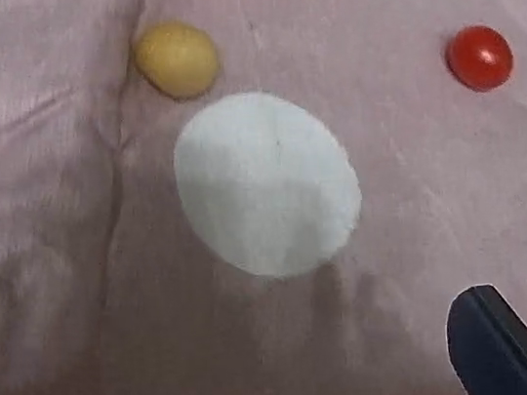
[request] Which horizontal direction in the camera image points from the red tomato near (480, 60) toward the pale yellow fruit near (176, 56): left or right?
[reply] left
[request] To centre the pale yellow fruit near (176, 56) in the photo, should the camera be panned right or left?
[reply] left
